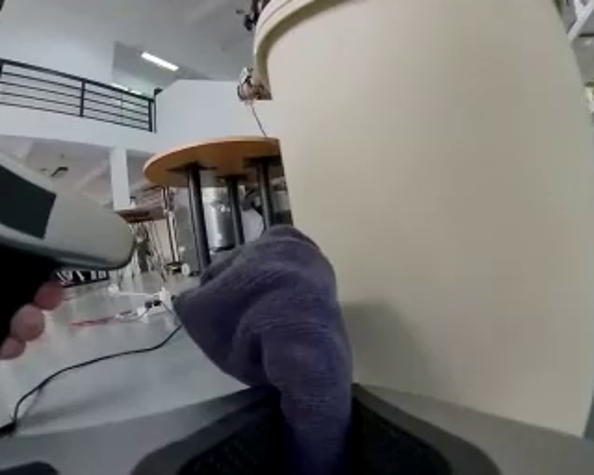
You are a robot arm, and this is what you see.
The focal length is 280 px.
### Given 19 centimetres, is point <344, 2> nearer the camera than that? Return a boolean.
True

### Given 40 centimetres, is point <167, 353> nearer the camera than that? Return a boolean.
False

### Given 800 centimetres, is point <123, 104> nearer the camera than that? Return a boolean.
True

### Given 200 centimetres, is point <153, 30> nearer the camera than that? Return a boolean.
False

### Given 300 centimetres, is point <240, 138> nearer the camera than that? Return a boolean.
True

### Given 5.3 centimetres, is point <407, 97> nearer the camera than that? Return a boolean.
False

